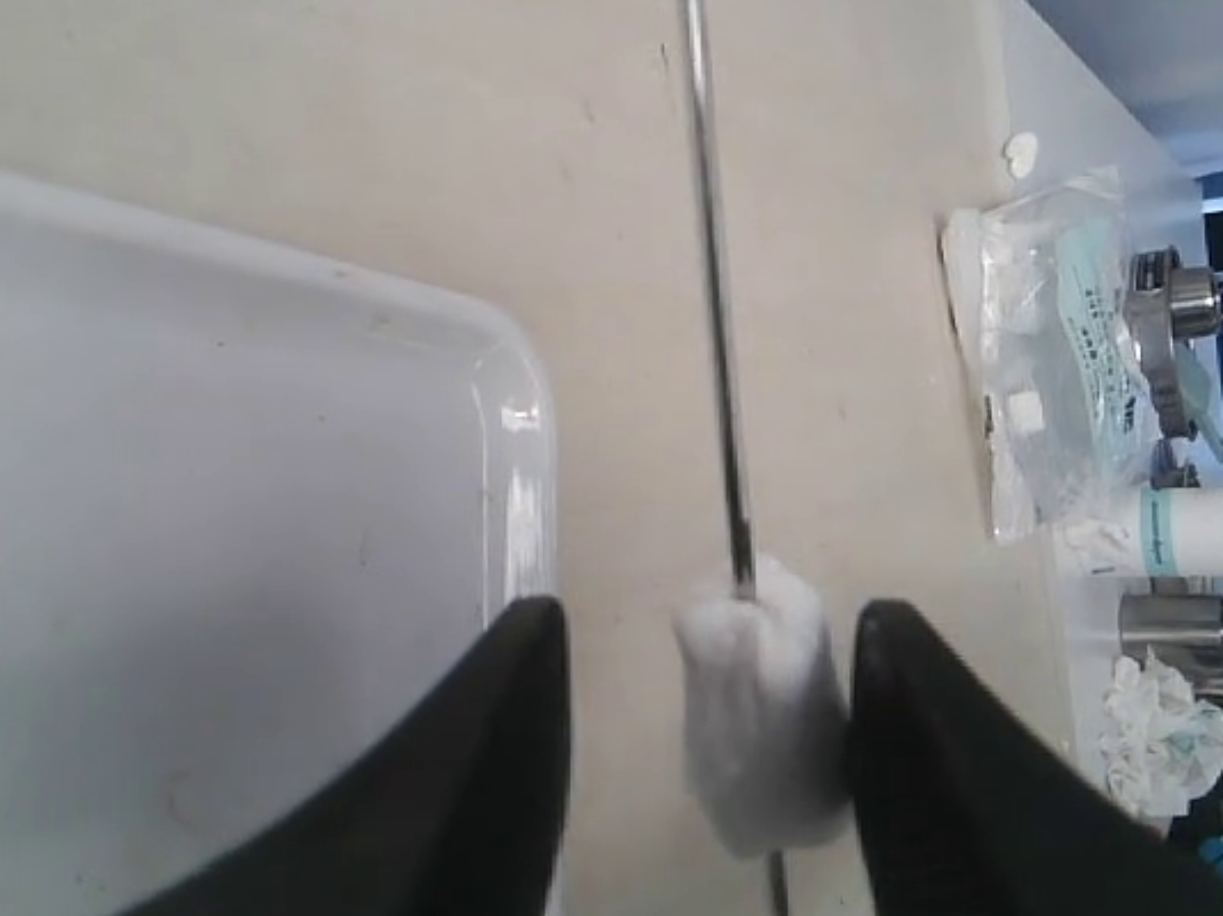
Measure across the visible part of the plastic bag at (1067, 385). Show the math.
Physical size ~ 21.6 cm
Opposite edges: (1051, 191), (1078, 515)
Size in the image = sqrt((1078 - 1051)**2 + (515 - 191)**2) = 325 px
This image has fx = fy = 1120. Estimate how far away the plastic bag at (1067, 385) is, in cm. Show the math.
Depth = focal length * physical size / size in the image = 1120 * 21.6 / 325 = 74.4 cm
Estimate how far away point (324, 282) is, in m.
0.24
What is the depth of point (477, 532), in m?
0.28
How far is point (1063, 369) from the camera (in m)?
0.72
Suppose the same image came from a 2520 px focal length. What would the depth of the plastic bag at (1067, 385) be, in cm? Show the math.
Depth = focal length * physical size / size in the image = 2520 * 21.6 / 325 = 167.5 cm
